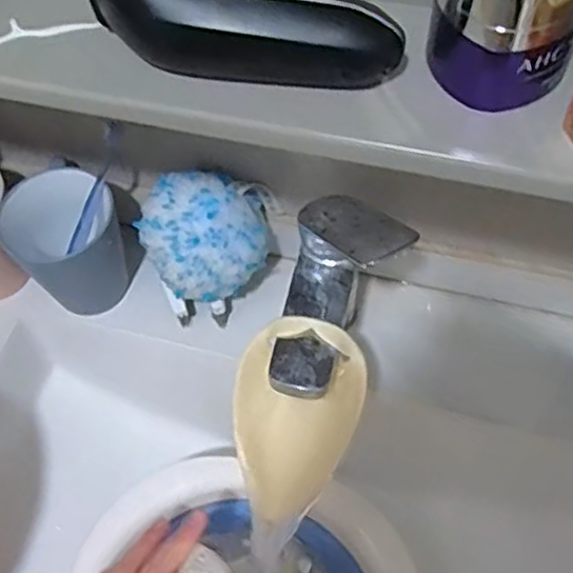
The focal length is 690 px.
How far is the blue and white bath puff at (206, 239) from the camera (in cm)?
54.8
